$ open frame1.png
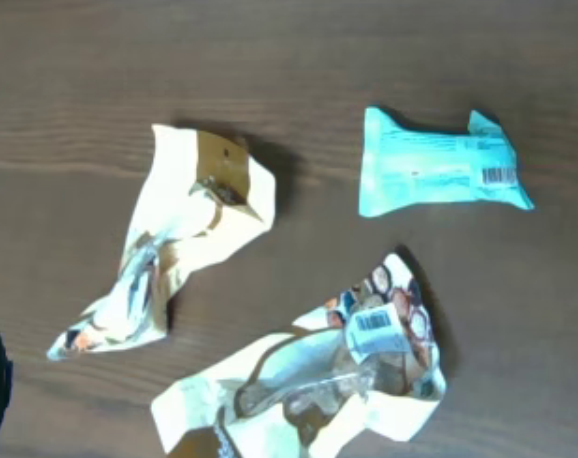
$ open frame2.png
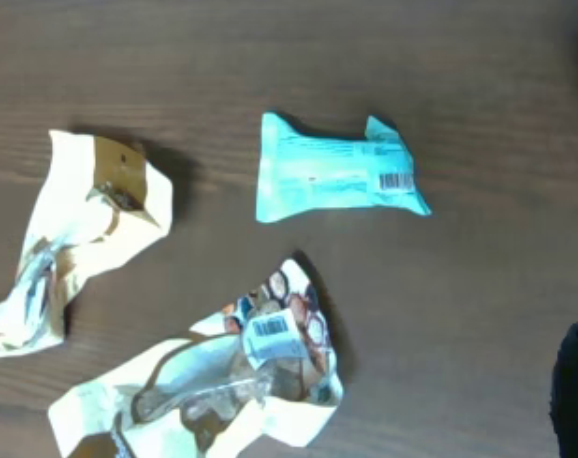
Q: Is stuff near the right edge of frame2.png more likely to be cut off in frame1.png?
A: yes
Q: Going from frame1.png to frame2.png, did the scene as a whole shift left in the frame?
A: yes
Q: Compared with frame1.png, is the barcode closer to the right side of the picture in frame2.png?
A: no
